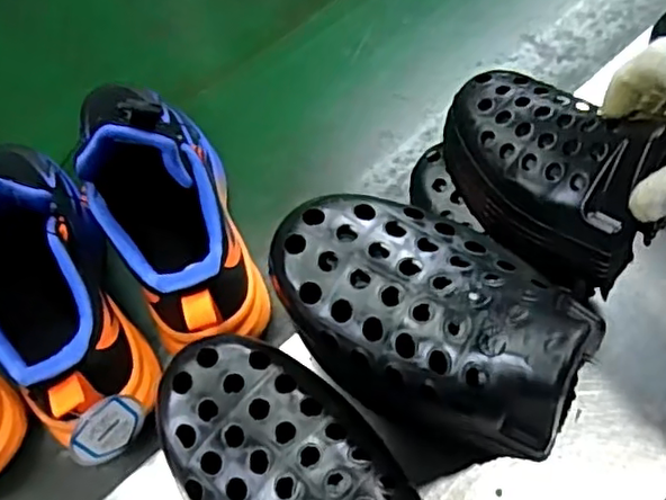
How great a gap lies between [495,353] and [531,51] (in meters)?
0.448

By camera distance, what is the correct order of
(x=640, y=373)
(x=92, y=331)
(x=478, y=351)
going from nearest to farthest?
(x=478, y=351)
(x=92, y=331)
(x=640, y=373)

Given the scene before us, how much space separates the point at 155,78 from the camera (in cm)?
126.0

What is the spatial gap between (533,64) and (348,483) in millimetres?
469

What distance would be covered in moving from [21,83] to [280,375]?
0.493 metres

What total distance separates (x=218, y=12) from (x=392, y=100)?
71.1 centimetres

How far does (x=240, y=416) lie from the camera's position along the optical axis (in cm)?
29.8

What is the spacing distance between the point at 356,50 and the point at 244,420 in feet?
1.446

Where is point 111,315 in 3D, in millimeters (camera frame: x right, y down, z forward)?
(-142, 42, 446)

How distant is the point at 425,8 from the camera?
0.669 metres

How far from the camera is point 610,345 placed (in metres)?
0.465

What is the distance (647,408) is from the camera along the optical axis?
440 mm

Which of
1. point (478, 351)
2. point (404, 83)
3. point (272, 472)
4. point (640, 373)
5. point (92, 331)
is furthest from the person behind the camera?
point (404, 83)

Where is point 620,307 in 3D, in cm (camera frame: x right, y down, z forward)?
(20.1, 4.1, 47.6)

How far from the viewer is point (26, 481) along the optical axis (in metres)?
0.455

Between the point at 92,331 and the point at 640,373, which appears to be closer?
the point at 92,331

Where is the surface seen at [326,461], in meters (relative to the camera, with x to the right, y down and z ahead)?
(-0.002, 0.086, 0.282)

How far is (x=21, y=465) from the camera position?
0.457 m

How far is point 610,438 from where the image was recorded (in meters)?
0.431

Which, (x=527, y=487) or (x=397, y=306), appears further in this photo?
(x=527, y=487)

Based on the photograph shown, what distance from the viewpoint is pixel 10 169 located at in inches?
21.29

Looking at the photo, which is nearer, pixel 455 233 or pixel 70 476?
pixel 455 233
